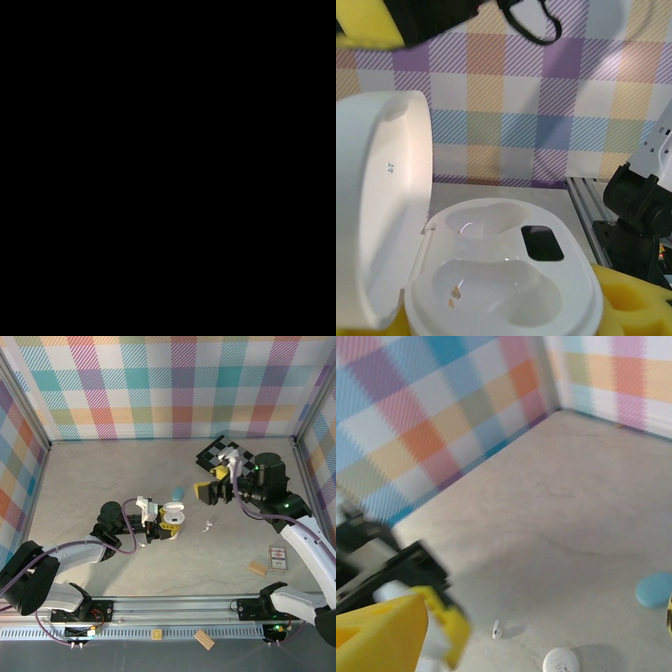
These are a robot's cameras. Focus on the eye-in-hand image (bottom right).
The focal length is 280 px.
L/R offset to the rounder bud near 496,633:
Left 7.4 cm.
camera range to the rounder bud near 496,633:
42.9 cm.
